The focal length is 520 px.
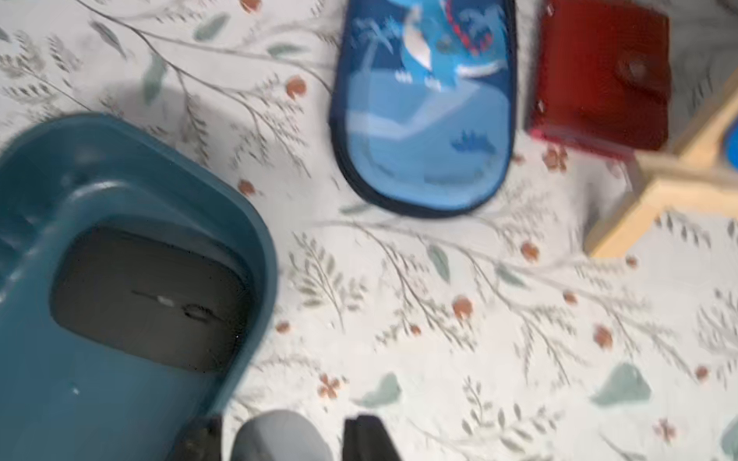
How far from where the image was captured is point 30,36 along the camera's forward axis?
32.3 centimetres

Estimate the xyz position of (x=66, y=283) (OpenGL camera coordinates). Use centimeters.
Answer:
(-17.1, -2.9, -27.7)

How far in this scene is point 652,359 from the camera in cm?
33.5

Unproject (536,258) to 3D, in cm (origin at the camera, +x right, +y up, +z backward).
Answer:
(9.4, -1.2, -34.0)

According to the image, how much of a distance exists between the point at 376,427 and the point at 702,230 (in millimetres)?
339

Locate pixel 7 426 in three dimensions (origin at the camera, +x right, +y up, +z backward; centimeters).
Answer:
(-19.6, -9.9, -27.0)

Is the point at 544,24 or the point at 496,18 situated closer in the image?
the point at 496,18

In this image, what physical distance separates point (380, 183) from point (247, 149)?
90 millimetres

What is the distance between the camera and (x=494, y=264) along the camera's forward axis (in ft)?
1.098

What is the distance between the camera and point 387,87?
315 mm

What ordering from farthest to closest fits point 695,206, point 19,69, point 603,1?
point 603,1
point 19,69
point 695,206

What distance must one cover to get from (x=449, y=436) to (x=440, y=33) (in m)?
0.214

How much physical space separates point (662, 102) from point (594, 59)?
4.7 centimetres

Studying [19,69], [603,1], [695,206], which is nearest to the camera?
[695,206]

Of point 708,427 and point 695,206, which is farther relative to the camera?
point 708,427

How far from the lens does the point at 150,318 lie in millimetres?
277

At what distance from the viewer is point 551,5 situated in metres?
0.366

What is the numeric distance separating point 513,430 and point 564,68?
205 mm

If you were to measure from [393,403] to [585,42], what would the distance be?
244mm

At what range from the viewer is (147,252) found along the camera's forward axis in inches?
11.12

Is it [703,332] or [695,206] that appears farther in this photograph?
[703,332]

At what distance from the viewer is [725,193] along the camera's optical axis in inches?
10.43

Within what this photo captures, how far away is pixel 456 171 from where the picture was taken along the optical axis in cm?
30.5
